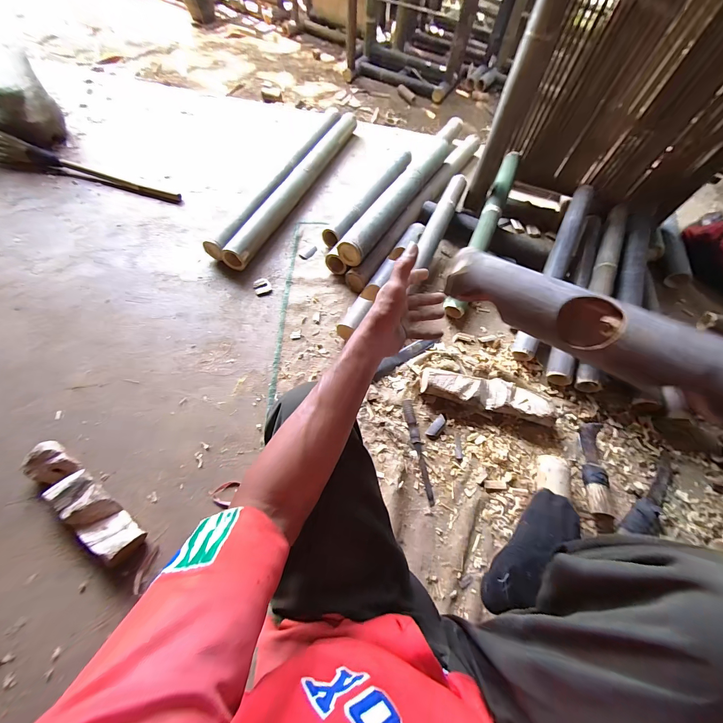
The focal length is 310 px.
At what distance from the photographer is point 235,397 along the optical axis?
0.77 metres

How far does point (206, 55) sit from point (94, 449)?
2569mm

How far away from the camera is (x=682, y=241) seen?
1.06 metres

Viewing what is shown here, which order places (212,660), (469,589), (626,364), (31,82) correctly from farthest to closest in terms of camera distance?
(31,82), (469,589), (626,364), (212,660)

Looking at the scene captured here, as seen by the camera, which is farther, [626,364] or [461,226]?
[461,226]

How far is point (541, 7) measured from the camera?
69.7 centimetres

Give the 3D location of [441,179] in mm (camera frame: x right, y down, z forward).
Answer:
(310, -701, 1194)

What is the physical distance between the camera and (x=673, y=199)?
101.3 cm

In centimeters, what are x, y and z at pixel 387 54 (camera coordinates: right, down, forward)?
(18.0, -208.6, 210.5)

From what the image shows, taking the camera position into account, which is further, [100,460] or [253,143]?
[253,143]

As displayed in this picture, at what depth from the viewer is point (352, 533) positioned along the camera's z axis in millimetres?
405

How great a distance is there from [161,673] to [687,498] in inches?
40.50

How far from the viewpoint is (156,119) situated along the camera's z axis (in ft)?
4.50

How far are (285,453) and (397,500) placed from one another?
426 millimetres

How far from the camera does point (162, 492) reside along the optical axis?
0.65 m

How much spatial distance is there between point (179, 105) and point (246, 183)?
0.77m

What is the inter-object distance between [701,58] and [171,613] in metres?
1.49

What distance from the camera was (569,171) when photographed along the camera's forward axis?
1.10m

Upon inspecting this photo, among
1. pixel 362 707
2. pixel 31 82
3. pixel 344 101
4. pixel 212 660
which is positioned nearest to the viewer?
pixel 212 660

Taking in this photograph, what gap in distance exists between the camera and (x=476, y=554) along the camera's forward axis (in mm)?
639

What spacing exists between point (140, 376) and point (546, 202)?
1509mm

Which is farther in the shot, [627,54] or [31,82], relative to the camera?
[31,82]

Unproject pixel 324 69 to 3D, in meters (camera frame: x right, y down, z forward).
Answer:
(-0.245, -1.945, 2.064)
